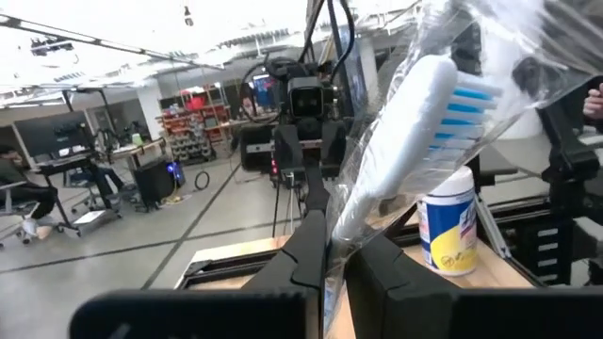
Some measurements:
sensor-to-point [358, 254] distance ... 7.8 cm
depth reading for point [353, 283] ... 8.1 cm
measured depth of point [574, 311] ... 3.5 cm
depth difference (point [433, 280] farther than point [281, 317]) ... 2.6 cm
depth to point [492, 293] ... 3.5 cm
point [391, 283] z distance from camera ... 6.0 cm
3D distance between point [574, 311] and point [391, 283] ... 2.9 cm
